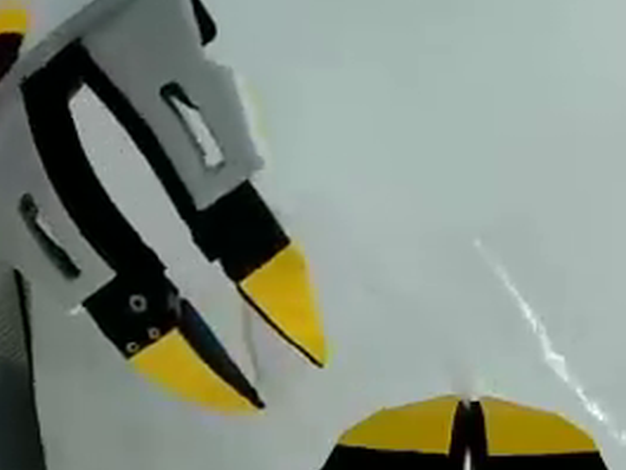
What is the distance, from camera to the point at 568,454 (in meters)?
0.084

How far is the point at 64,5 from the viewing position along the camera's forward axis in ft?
0.292

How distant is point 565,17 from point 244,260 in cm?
61.3

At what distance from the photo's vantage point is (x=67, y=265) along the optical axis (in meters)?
0.141

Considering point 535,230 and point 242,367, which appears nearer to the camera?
point 242,367

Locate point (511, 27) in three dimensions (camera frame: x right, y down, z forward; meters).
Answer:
(0.226, -0.244, 0.513)

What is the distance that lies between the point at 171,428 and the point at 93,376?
51 mm

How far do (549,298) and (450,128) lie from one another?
0.547 feet

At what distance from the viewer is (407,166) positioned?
0.357m

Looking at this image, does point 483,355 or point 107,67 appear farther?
point 483,355

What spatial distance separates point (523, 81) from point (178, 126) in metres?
0.415

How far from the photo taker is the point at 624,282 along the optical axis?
0.300 meters

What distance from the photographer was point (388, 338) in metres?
0.272

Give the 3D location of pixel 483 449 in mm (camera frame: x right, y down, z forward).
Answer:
(33, 47, 95)

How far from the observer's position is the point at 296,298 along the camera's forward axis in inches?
6.25

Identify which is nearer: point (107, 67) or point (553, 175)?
point (107, 67)

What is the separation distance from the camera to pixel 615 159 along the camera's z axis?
0.380 metres

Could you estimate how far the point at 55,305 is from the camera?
0.874ft

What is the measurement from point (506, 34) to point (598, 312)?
36.2cm

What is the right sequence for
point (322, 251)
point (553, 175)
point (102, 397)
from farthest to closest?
point (553, 175) > point (322, 251) > point (102, 397)

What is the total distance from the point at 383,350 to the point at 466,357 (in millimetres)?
47

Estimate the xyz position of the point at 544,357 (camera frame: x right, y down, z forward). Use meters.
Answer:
(0.131, 0.077, 0.265)

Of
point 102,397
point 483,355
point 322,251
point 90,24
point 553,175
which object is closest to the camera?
point 90,24
